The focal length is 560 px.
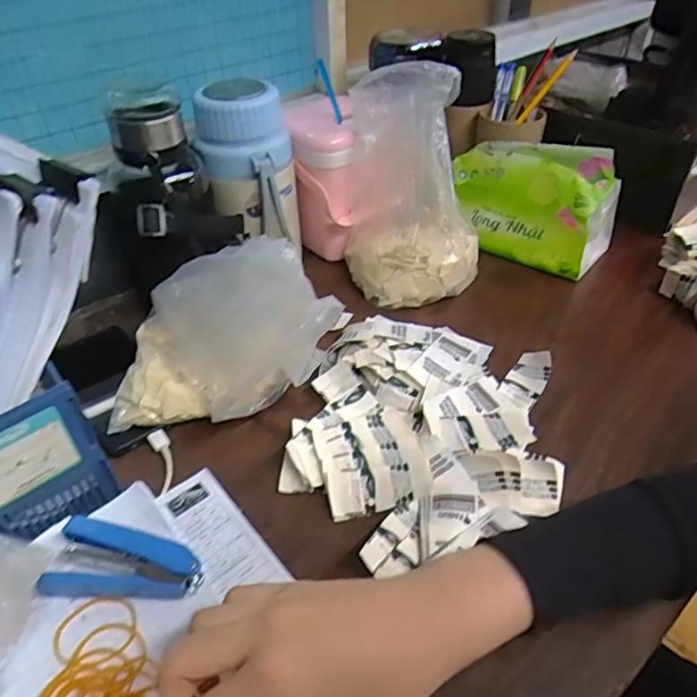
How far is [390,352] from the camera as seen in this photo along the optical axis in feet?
1.617

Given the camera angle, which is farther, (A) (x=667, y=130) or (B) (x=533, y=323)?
(A) (x=667, y=130)

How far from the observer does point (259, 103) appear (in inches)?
20.32

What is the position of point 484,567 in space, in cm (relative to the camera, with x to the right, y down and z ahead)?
(6.9, 11.1, 28.2)

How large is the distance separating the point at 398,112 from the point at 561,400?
321 millimetres

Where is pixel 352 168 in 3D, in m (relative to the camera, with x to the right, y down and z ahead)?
(0.004, -0.187, 0.577)

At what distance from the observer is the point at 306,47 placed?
0.641 m

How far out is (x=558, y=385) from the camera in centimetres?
49.1

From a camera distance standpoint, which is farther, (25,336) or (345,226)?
(345,226)

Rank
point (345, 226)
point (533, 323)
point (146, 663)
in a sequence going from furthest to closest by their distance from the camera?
point (345, 226), point (533, 323), point (146, 663)

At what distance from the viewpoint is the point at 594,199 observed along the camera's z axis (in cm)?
57.8

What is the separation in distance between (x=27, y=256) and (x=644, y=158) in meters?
0.731

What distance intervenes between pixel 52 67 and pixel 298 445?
40.2cm

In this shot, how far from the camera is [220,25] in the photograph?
57.6cm

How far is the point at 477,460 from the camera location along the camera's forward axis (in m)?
0.416

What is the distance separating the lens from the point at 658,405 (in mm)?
479

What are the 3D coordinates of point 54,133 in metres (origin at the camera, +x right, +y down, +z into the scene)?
(-0.273, -0.200, 0.517)

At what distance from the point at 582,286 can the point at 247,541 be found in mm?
449

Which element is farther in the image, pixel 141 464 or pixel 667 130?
pixel 667 130

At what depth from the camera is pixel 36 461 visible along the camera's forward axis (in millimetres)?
342

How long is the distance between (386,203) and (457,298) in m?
0.126

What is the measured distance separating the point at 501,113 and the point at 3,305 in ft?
2.065

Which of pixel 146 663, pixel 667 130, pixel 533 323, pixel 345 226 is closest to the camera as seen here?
pixel 146 663
